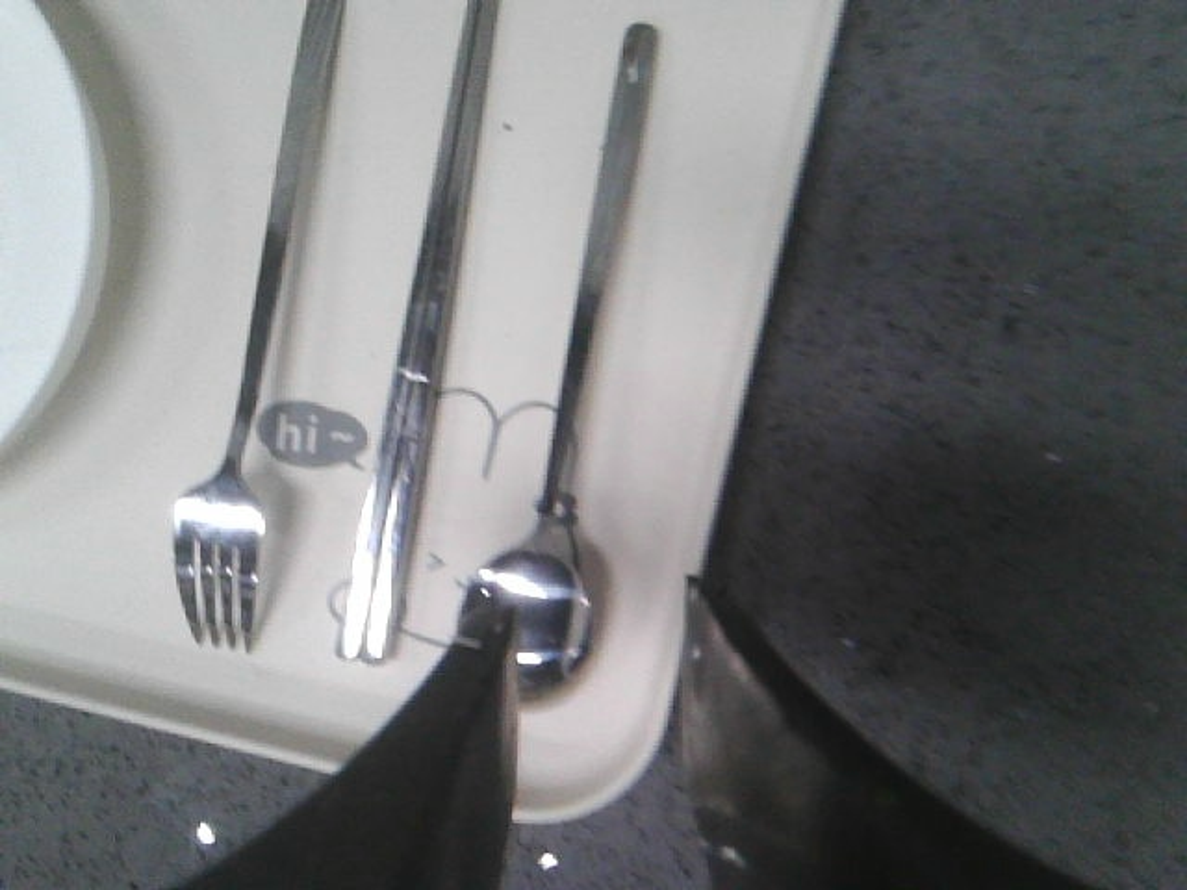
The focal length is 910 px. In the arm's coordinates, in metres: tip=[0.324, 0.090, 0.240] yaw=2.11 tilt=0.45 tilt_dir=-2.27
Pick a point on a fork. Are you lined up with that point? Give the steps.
Fork: at (219, 523)
Where the gripper would land: (681, 576)
Gap right in the picture ≈ -0.121 m
Gap up in the picture ≈ 0.016 m
Picture right, in the arm's axes = (cos(yaw), sin(yaw)) = (cos(2.11), sin(2.11)) = (-0.513, 0.858)
Picture up, in the arm's axes = (-sin(yaw), cos(yaw)) = (-0.858, -0.513)
Move = gap right × picture right + gap up × picture up = -0.121 × (-0.513, 0.858) + 0.016 × (-0.858, -0.513) = (0.048, -0.112) m
Target = tip + move = (0.324, 0.090) + (0.048, -0.112) = (0.372, -0.022) m
Distance to move = √(0.048² + (-0.112)²) = 0.122 m
Lined up (within 0.02 m)? 0.122 ≥ 0.02, so no
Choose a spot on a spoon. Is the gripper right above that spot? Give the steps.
Spoon: at (533, 575)
Where the gripper would land: (681, 576)
Gap right in the picture ≈ -0.039 m
Gap up in the picture ≈ 0.000 m
Picture right, in the arm's axes = (cos(yaw), sin(yaw)) = (cos(2.11), sin(2.11)) = (-0.513, 0.858)
Picture up, in the arm's axes = (-sin(yaw), cos(yaw)) = (-0.858, -0.513)
Move = gap right × picture right + gap up × picture up = -0.039 × (-0.513, 0.858) + 0.000 × (-0.858, -0.513) = (0.020, -0.033) m
Target = tip + move = (0.324, 0.090) + (0.020, -0.033) = (0.344, 0.057) m
Distance to move = √(0.020² + (-0.033)²) = 0.039 m
Lined up (within 0.02 m)? 0.039 ≥ 0.02, so no
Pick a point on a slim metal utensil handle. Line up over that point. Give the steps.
Slim metal utensil handle: at (316, 41)
Where the gripper would land: (681, 576)
Gap right in the picture ≈ -0.096 m
Gap up in the picture ≈ 0.148 m
Picture right, in the arm's axes = (cos(yaw), sin(yaw)) = (cos(2.11), sin(2.11)) = (-0.513, 0.858)
Picture up, in the arm's axes = (-sin(yaw), cos(yaw)) = (-0.858, -0.513)
Move = gap right × picture right + gap up × picture up = -0.096 × (-0.513, 0.858) + 0.148 × (-0.858, -0.513) = (-0.078, -0.158) m
Target = tip + move = (0.324, 0.090) + (-0.078, -0.158) = (0.246, -0.068) m
Distance to move = √((-0.078)² + (-0.158)²) = 0.176 m
Lined up before moving (within 0.02 m)? 0.176 ≥ 0.02, so no
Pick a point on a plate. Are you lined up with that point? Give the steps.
Plate: at (51, 190)
Where the gripper would land: (681, 576)
Gap right in the picture ≈ -0.166 m
Gap up in the picture ≈ 0.108 m
Picture right, in the arm's axes = (cos(yaw), sin(yaw)) = (cos(2.11), sin(2.11)) = (-0.513, 0.858)
Picture up, in the arm's axes = (-sin(yaw), cos(yaw)) = (-0.858, -0.513)
Move = gap right × picture right + gap up × picture up = -0.166 × (-0.513, 0.858) + 0.108 × (-0.858, -0.513) = (-0.008, -0.198) m
Target = tip + move = (0.324, 0.090) + (-0.008, -0.198) = (0.316, -0.108) m
Distance to move = √((-0.008)² + (-0.198)²) = 0.198 m
Lined up (within 0.02 m)? 0.198 ≥ 0.02, so no
